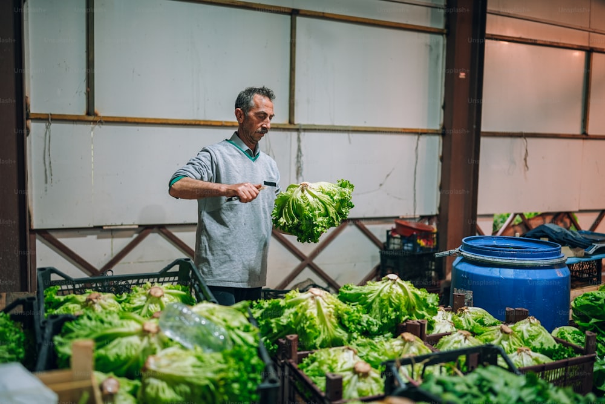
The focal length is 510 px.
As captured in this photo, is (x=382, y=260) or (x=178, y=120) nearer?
(x=178, y=120)

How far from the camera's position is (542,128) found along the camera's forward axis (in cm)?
791

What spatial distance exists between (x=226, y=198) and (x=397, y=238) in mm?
3909

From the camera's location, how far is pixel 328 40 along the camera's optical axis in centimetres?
631

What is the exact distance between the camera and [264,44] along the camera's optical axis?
6.00m

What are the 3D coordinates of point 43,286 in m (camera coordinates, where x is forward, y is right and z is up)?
(2.46, -1.25, -0.41)

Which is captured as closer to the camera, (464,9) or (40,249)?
(40,249)

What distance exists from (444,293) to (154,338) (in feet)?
17.1

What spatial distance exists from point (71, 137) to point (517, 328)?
4.51 metres

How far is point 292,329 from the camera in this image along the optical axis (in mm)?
2334

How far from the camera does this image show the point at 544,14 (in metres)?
7.69

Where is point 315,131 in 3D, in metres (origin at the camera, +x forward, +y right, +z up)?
(6.36, 0.16, 0.88)

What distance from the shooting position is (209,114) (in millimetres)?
5812

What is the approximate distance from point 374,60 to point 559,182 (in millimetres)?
3888

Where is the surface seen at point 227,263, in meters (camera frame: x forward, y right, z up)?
(3.20, -0.47, -0.38)

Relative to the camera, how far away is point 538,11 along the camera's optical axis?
7648 mm

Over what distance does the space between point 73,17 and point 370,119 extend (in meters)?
3.64

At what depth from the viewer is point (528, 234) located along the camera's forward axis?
6.54 meters

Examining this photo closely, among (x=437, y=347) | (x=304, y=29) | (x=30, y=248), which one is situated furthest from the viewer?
(x=304, y=29)

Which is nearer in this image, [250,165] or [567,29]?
[250,165]

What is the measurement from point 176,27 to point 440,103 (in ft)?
12.1

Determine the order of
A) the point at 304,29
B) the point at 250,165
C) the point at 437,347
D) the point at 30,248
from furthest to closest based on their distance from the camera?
the point at 304,29, the point at 30,248, the point at 250,165, the point at 437,347

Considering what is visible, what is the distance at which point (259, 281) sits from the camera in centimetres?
333
